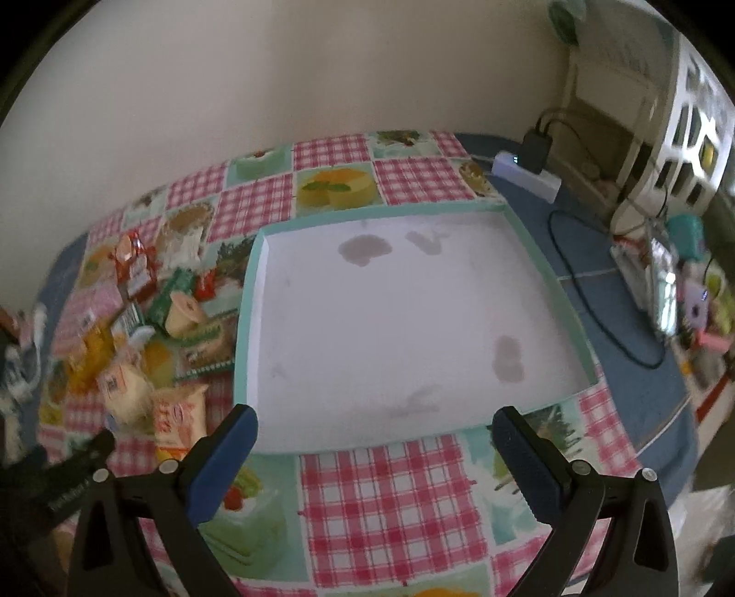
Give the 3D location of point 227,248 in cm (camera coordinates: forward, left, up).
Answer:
(31.3, 18.1, 9.4)

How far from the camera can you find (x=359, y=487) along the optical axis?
18.0 cm

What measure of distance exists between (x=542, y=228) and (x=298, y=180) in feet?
1.157

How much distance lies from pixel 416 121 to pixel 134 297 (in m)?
0.554

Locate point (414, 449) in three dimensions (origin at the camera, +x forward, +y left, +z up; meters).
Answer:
(0.195, -0.032, -0.094)

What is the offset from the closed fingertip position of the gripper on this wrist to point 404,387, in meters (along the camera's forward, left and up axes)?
(0.088, -0.024, -0.014)

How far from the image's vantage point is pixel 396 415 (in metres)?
0.206

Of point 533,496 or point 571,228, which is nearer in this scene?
point 533,496

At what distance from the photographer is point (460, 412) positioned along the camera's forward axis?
0.670ft

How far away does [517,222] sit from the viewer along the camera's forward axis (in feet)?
0.913

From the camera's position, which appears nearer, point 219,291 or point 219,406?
point 219,406

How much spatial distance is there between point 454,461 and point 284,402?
140mm

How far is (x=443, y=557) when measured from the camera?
0.454 feet

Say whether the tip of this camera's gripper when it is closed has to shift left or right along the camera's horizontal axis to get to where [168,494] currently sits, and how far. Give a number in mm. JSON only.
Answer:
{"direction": "left", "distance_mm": 54}

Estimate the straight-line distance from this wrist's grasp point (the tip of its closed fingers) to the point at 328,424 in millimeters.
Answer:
92

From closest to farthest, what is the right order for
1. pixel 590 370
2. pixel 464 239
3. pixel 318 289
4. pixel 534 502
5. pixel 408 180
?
pixel 534 502 < pixel 590 370 < pixel 318 289 < pixel 464 239 < pixel 408 180

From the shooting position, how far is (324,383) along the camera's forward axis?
221 mm

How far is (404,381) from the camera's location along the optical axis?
0.720 feet

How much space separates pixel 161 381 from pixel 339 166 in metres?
0.375

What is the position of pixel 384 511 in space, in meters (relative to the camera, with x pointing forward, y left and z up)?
(0.166, -0.009, -0.131)

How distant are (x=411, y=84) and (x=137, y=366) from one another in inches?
23.15

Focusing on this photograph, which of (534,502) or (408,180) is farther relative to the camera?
(408,180)

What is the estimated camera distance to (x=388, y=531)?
15.6 centimetres

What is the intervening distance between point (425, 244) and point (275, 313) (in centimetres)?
17.2

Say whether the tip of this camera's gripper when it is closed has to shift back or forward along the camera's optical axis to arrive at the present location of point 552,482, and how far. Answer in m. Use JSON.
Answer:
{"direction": "back", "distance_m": 0.073}

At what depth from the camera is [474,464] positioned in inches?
7.21

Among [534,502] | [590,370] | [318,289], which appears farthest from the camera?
[318,289]
